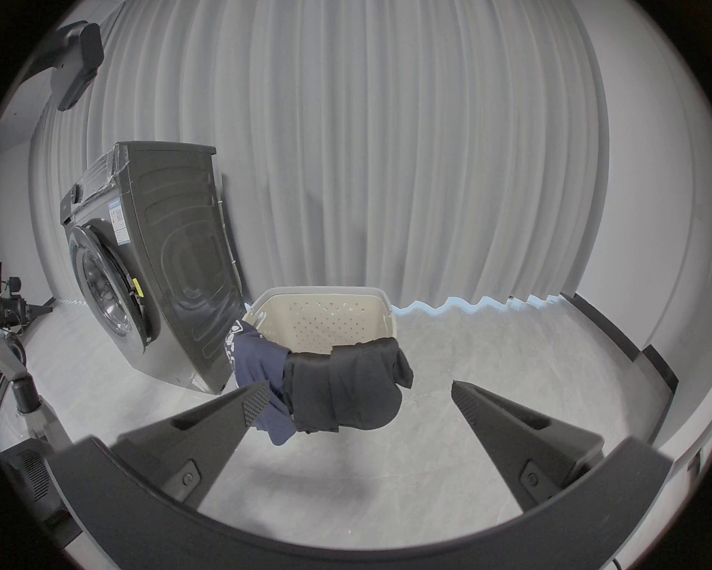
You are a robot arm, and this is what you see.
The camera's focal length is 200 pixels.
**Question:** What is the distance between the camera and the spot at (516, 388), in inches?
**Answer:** 23.3 in

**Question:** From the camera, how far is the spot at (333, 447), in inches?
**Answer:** 18.8 in

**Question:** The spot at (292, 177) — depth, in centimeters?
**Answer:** 77.3 cm

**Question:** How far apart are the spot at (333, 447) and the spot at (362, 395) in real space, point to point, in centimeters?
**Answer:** 27.0 cm

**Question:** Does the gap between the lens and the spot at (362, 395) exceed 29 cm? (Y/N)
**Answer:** Y

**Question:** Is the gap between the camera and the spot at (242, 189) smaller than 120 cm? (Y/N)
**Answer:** Y

